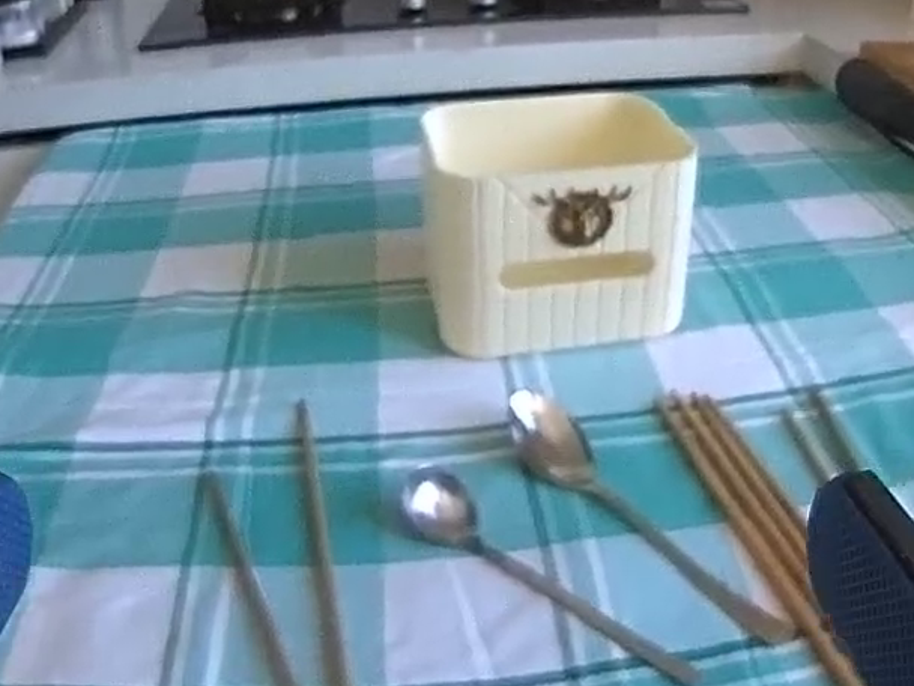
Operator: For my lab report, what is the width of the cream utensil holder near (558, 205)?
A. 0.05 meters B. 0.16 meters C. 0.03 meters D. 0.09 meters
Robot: B. 0.16 meters
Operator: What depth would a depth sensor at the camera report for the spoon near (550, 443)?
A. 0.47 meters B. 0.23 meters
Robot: A. 0.47 meters
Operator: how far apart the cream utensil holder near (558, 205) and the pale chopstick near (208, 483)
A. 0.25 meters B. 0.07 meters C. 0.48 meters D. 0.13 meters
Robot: A. 0.25 meters
